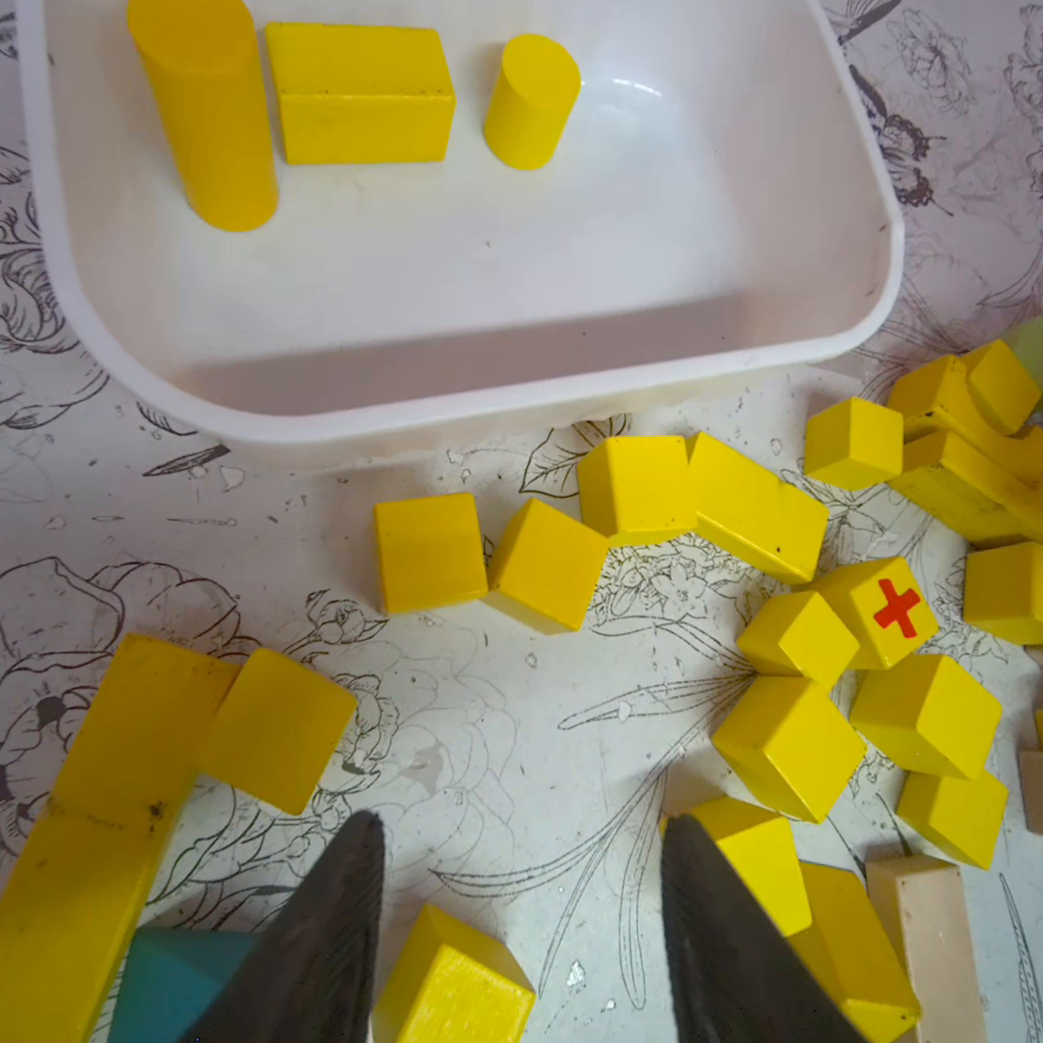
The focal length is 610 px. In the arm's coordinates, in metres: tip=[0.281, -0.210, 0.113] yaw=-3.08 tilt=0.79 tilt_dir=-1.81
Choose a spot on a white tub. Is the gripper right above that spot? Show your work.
White tub: pixel (440, 412)
Where the gripper would land: (431, 770)
Offset right in the image ~ -0.011 m
Offset up in the image ~ 0.082 m
Image right, in the arm's axes = (cos(yaw), sin(yaw)) = (cos(-3.08), sin(-3.08)) = (-0.998, -0.062)
Image up, in the arm's axes = (-sin(yaw), cos(yaw)) = (0.062, -0.998)
Move = offset right * image right + offset up * image up = -0.011 * (-0.998, -0.062) + 0.082 * (0.062, -0.998) = (0.016, -0.081) m
Target = tip + move = (0.281, -0.210) + (0.016, -0.081) = (0.297, -0.291) m
Distance to move = sqrt(0.016**2 + (-0.081)**2) = 0.083 m
Lined up (within 0.02 m)? 0.083 >= 0.02, so no
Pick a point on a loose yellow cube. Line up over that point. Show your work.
Loose yellow cube: pixel (450, 991)
Where the gripper would land: (431, 770)
Offset right in the image ~ 0.003 m
Offset up in the image ~ -0.045 m
Image right, in the arm's axes = (cos(yaw), sin(yaw)) = (cos(-3.08), sin(-3.08)) = (-0.998, -0.062)
Image up, in the arm's axes = (-sin(yaw), cos(yaw)) = (0.062, -0.998)
Move = offset right * image right + offset up * image up = 0.003 * (-0.998, -0.062) + (-0.045) * (0.062, -0.998) = (-0.006, 0.045) m
Target = tip + move = (0.281, -0.210) + (-0.006, 0.045) = (0.275, -0.165) m
Distance to move = sqrt((-0.006)**2 + 0.045**2) = 0.045 m
Lined up already (within 0.02 m)? 0.045 >= 0.02, so no
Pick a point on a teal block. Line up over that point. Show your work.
Teal block: pixel (167, 979)
Where the gripper would land: (431, 770)
Offset right in the image ~ -0.064 m
Offset up in the image ~ -0.041 m
Image right, in the arm's axes = (cos(yaw), sin(yaw)) = (cos(-3.08), sin(-3.08)) = (-0.998, -0.062)
Image up, in the arm's axes = (-sin(yaw), cos(yaw)) = (0.062, -0.998)
Move = offset right * image right + offset up * image up = -0.064 * (-0.998, -0.062) + (-0.041) * (0.062, -0.998) = (0.061, 0.045) m
Target = tip + move = (0.281, -0.210) + (0.061, 0.045) = (0.342, -0.165) m
Distance to move = sqrt(0.061**2 + 0.045**2) = 0.076 m
Lined up already (within 0.02 m)? 0.076 >= 0.02, so no
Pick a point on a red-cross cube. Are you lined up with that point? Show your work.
Red-cross cube: pixel (884, 610)
Where the gripper would land: (431, 770)
Offset right in the image ~ 0.152 m
Offset up in the image ~ 0.048 m
Image right, in the arm's axes = (cos(yaw), sin(yaw)) = (cos(-3.08), sin(-3.08)) = (-0.998, -0.062)
Image up, in the arm's axes = (-sin(yaw), cos(yaw)) = (0.062, -0.998)
Move = offset right * image right + offset up * image up = 0.152 * (-0.998, -0.062) + 0.048 * (0.062, -0.998) = (-0.149, -0.057) m
Target = tip + move = (0.281, -0.210) + (-0.149, -0.057) = (0.132, -0.267) m
Distance to move = sqrt((-0.149)**2 + (-0.057)**2) = 0.160 m
Lined up (within 0.02 m)? 0.160 >= 0.02, so no
